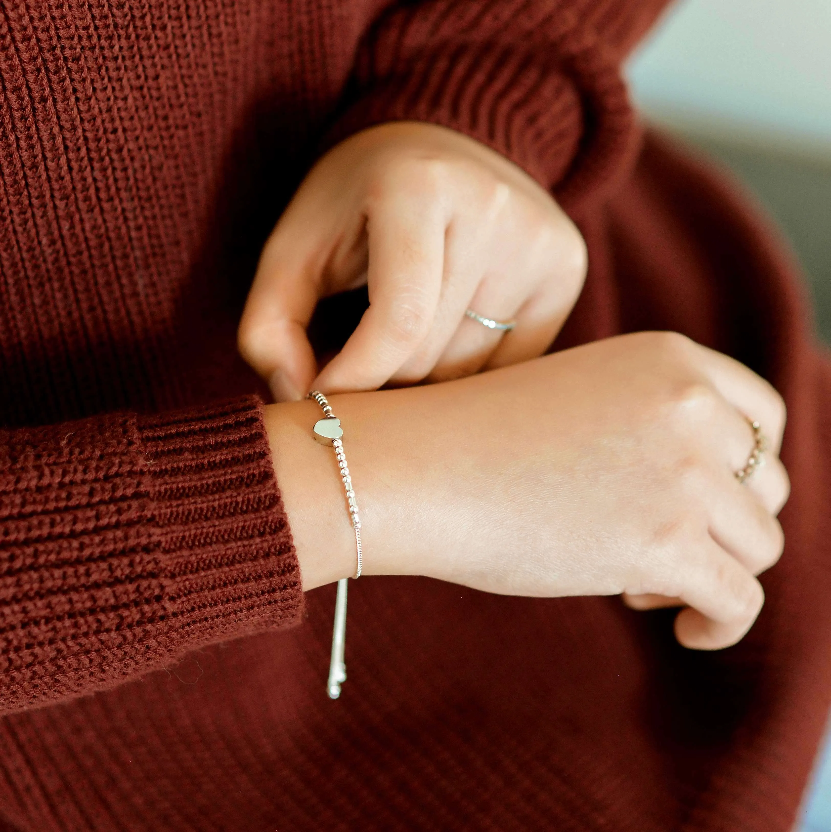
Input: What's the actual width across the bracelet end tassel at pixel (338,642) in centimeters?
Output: 0.4
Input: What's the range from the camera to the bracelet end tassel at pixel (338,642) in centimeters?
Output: 35.6
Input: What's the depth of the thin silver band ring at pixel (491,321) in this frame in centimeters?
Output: 35.5
